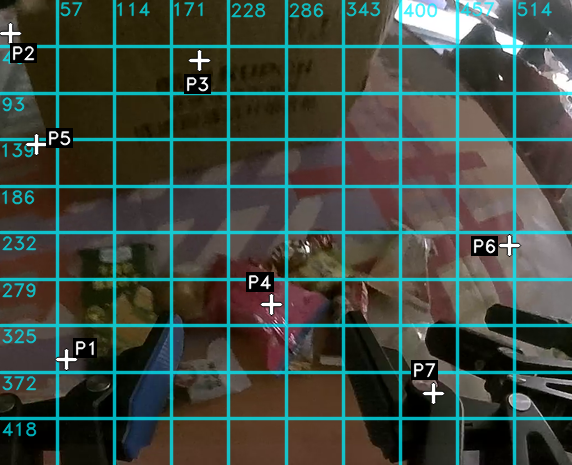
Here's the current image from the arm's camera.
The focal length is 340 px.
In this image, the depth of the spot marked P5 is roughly 23.2 centimeters.
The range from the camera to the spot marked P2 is 31.0 centimeters.
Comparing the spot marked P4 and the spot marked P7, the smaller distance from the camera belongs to the spot marked P7.
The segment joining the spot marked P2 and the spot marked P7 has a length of 59.5 centimeters.
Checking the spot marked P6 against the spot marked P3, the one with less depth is the spot marked P3.
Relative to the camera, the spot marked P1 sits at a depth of 16.5 centimeters.
